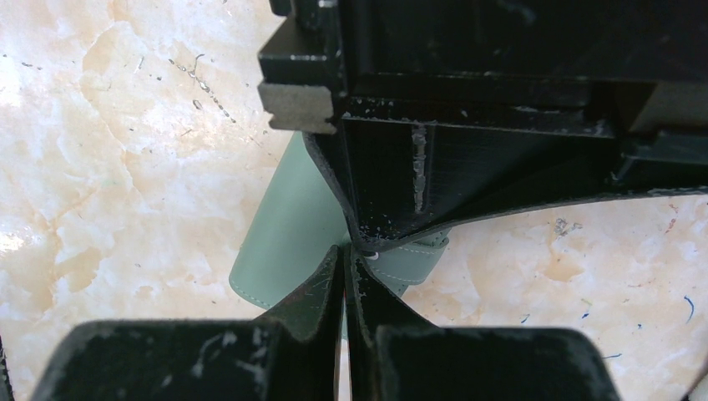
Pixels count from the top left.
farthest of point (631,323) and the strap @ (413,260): Point (631,323)
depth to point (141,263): 172 mm
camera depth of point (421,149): 76 mm
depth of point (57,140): 146 mm
